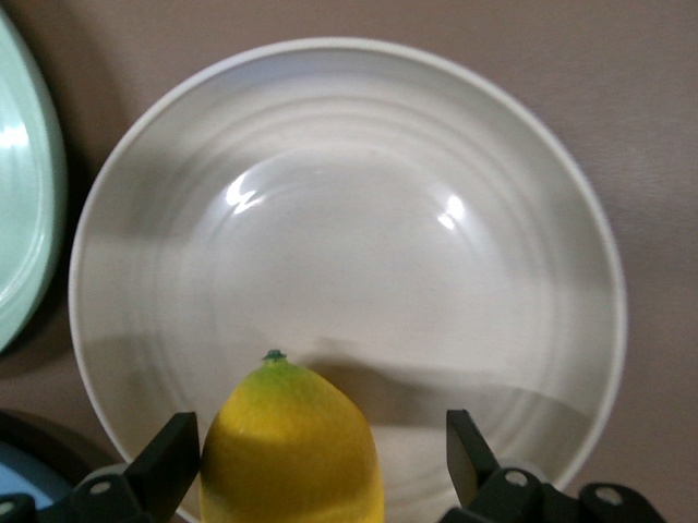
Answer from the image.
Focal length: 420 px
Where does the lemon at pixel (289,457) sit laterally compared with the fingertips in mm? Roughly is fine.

8 millimetres to the left

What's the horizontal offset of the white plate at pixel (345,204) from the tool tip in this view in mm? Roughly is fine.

8 millimetres to the right

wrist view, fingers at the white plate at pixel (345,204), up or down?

up

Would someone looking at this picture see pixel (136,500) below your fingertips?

yes

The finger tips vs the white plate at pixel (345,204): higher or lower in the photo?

lower

